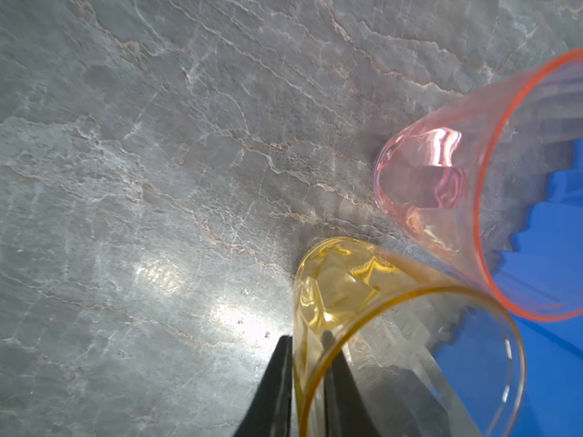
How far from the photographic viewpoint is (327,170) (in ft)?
0.501

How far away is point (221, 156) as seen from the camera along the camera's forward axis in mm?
143

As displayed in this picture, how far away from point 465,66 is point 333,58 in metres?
0.091

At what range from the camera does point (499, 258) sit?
18.3 cm

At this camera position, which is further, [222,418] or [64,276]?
[222,418]

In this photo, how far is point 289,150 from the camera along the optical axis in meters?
0.148

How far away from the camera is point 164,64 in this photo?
131mm

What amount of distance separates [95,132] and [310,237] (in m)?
0.130

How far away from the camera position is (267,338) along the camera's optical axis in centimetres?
17.0

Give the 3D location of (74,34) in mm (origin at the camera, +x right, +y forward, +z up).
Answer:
(-106, 123, 84)

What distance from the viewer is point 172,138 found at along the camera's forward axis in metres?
0.138

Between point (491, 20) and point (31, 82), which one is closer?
point (31, 82)

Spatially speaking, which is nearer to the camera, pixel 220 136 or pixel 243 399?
pixel 220 136

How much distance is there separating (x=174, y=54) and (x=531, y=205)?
26.4 centimetres

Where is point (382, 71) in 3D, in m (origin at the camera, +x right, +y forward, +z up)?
(0.056, 0.145, 0.085)

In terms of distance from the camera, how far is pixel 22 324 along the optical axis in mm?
147

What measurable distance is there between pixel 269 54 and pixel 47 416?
0.238 metres
